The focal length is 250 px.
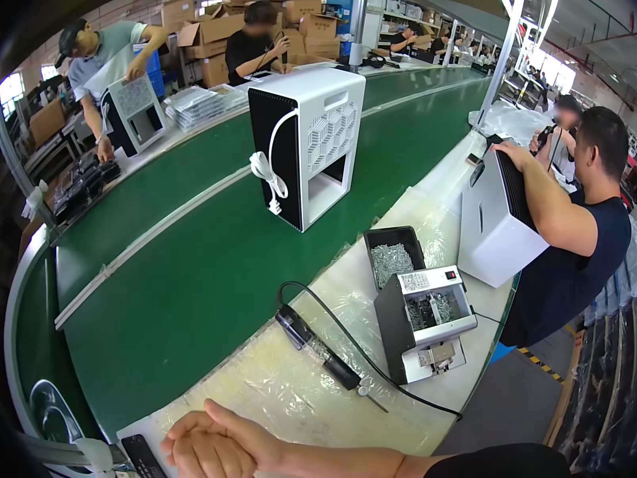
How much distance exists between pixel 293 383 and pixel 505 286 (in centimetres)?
57.9

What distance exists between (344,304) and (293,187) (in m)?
0.261

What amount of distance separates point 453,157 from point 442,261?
0.571 m

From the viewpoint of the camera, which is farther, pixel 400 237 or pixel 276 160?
pixel 400 237

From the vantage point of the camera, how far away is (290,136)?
0.387m

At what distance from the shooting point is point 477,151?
91.4cm

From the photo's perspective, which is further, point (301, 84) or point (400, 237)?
point (400, 237)

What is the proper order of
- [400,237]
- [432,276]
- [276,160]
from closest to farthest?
1. [432,276]
2. [276,160]
3. [400,237]

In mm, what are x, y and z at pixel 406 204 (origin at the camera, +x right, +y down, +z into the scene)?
(248, -99, 660)

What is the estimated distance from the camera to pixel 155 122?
859mm

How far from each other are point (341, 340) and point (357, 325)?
0.147 feet

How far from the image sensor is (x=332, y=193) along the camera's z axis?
0.671 metres

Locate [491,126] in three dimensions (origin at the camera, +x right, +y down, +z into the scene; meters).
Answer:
(0.898, -0.595, 0.947)

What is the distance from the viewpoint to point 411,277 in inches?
14.44

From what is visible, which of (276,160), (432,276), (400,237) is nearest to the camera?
(432,276)

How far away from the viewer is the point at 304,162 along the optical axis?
1.478 feet

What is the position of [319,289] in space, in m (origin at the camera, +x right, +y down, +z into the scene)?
(0.002, 0.106, 0.506)

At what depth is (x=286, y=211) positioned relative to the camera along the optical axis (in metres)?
0.562

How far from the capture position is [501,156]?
1.625 ft

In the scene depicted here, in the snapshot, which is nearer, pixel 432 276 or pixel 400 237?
pixel 432 276

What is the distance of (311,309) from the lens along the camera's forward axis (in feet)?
1.567

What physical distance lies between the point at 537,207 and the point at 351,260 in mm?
417

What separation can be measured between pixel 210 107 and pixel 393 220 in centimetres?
94.4
